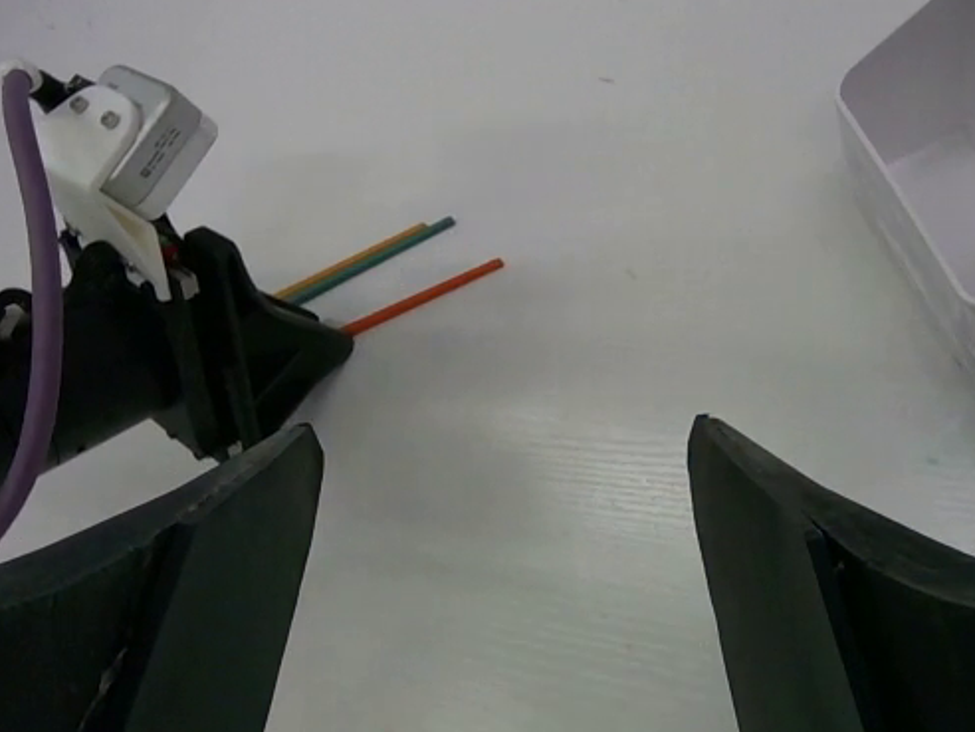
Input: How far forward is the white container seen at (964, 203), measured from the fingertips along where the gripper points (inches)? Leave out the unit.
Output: 5.8
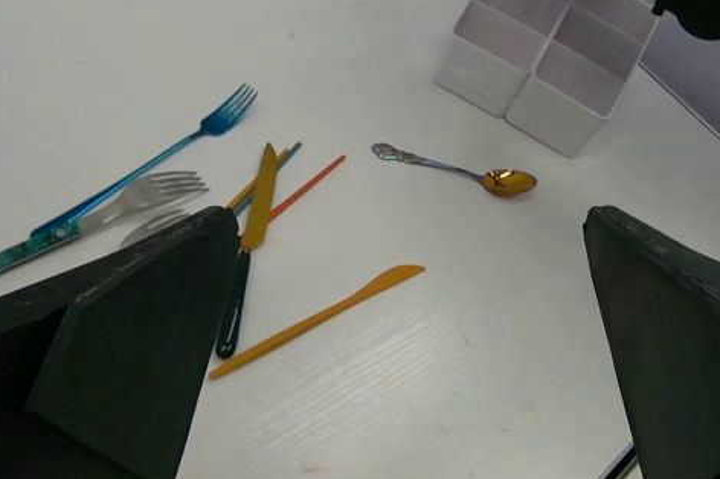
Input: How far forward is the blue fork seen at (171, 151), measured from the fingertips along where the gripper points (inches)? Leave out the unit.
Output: 9.1
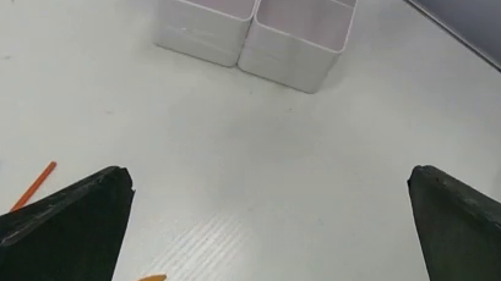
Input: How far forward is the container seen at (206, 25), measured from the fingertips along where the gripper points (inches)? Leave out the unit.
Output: 11.0
